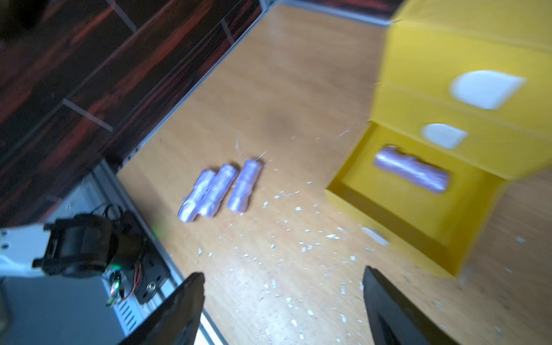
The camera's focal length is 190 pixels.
<question>With a reach of 20 centimetres from the fingertips, would the gripper be unable to touch the yellow drawer at pixel column 499, row 147 without moving the arm?</question>
<answer>Yes.</answer>
<question>Toward which side edge of the image should the lilac roll at pixel column 424, row 175 be moved to line up with the gripper?</question>
<answer>left</answer>
